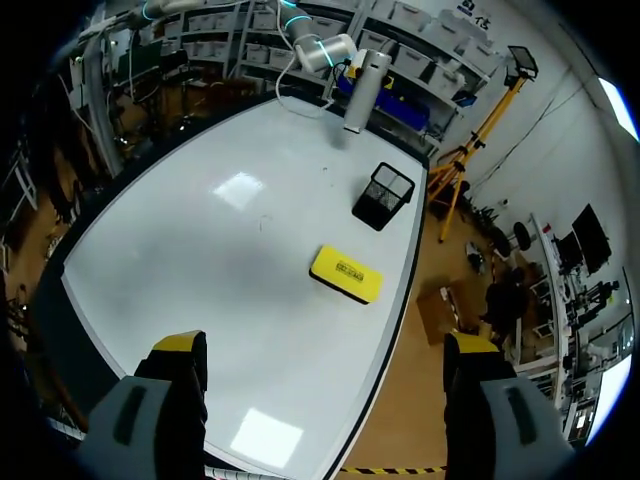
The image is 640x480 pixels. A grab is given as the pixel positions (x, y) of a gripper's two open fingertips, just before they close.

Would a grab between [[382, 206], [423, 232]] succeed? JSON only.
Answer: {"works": false, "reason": "slips"}

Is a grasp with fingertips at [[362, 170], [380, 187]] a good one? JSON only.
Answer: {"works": true}

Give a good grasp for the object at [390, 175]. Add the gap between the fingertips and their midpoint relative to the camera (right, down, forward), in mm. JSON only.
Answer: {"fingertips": [[363, 183], [404, 210]], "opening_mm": 90, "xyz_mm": [107, -87, 368]}

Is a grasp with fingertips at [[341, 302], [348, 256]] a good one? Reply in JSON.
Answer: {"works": true}

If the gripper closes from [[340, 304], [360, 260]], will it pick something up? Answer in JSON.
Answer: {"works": true}

